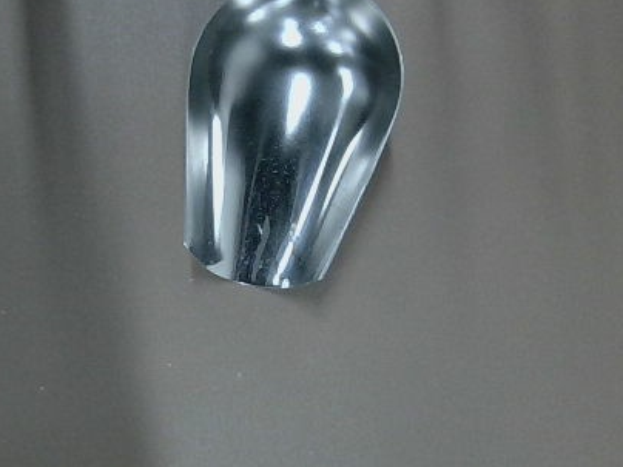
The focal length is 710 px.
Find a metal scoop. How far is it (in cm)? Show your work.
Position in the image: (295, 65)
Edges: (189, 79), (400, 94)
Span in pixels = sqrt((400 - 189)^2 + (94 - 79)^2) = 212 px
True span: about 9.5 cm
Depth = focal length * true span / span in pixels = 710 * 9.5 / 212 = 31.8 cm
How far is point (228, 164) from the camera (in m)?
0.332
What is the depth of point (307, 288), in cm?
35.6
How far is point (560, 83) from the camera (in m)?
0.350
